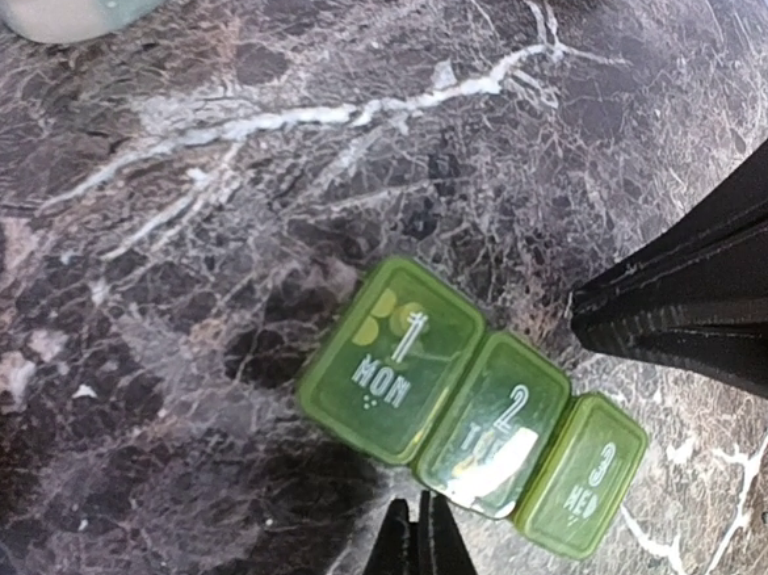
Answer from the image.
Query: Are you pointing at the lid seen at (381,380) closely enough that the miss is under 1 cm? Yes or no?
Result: no
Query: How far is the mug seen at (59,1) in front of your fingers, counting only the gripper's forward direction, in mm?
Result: 39 mm
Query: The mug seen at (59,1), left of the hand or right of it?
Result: left
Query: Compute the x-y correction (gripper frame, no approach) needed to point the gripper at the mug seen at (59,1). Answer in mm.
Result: 96 mm left, then 122 mm up
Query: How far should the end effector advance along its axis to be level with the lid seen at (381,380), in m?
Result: 0.011 m
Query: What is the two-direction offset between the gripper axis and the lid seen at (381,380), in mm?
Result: 8 mm left, then 31 mm up
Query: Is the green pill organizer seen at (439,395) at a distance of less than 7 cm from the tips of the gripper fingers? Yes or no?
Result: yes
